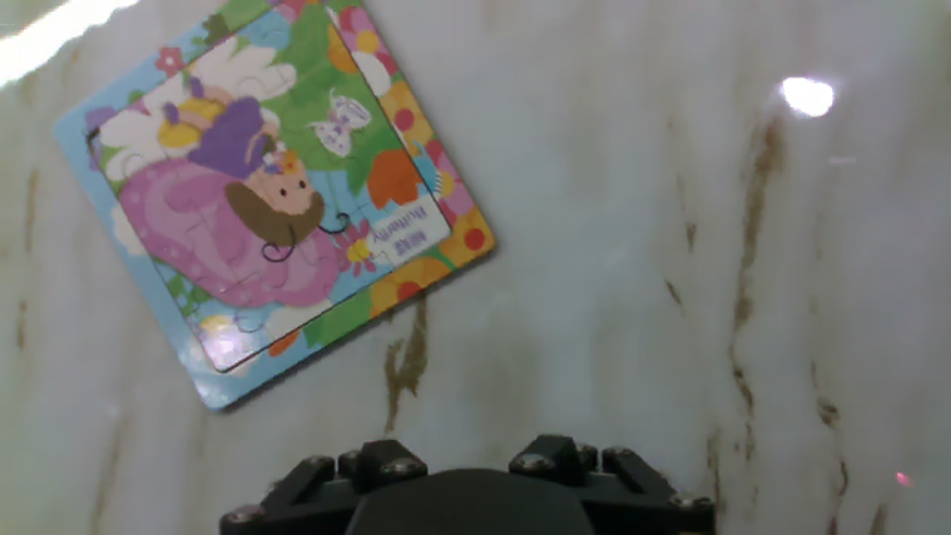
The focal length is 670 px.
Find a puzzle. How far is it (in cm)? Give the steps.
Position in the image: (269, 177)
Edge pixels: (187, 34), (354, 327)
Span in the image = √((354 - 187)² + (327 - 34)²) = 337 px
Real span ≈ 14.4 cm
Depth = focal length · real span / span in the image = 670 · 14.4 / 337 = 28.6 cm
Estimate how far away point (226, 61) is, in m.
0.286
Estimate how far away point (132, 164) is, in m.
0.294
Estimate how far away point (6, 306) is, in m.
0.311
